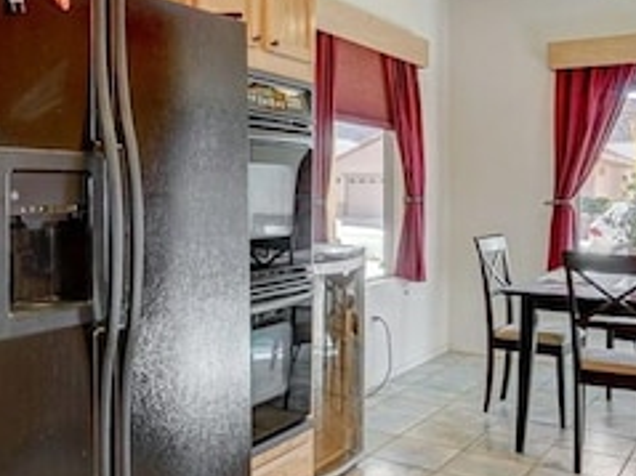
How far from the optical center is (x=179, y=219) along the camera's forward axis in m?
1.92

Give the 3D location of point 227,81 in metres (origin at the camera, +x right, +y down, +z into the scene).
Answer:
(-0.26, -0.44, 2.10)

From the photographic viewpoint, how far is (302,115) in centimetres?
291

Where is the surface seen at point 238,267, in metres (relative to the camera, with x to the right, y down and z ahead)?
(-0.23, 0.08, 2.16)

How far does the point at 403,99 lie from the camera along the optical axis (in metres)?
5.13

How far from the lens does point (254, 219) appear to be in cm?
271

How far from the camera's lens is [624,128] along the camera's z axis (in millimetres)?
5434

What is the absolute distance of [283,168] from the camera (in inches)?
113

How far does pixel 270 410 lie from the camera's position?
2.84 meters

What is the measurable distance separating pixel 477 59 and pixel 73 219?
465 cm

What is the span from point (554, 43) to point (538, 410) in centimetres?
252

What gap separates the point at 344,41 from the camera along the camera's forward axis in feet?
14.6

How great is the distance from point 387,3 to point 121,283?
377cm

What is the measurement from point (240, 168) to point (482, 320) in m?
3.99

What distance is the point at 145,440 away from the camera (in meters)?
1.85

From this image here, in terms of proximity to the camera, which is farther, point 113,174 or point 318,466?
point 318,466

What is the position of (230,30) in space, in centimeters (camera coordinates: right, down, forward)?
(-25, -58, 211)

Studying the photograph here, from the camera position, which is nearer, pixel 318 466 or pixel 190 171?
pixel 190 171

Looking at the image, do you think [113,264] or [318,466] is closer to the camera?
[113,264]

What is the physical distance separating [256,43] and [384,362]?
275 centimetres

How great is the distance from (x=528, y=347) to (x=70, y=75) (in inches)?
107
